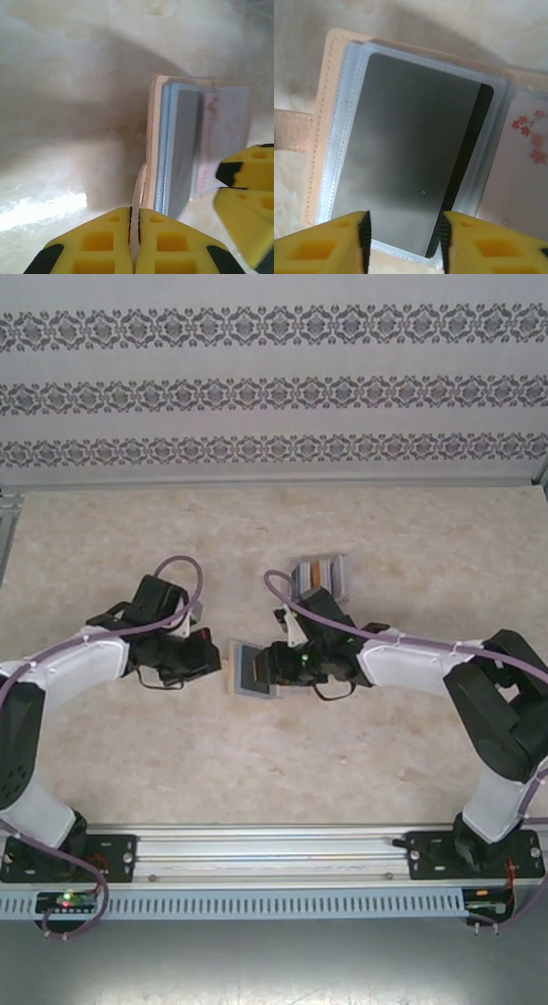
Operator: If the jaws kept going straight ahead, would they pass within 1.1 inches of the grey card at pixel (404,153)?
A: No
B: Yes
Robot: B
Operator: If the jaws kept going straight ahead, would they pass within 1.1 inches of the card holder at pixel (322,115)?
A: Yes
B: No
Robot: B
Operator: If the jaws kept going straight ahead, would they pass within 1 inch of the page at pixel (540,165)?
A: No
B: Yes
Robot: A
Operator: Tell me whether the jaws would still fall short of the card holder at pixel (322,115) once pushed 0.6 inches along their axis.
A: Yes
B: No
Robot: A
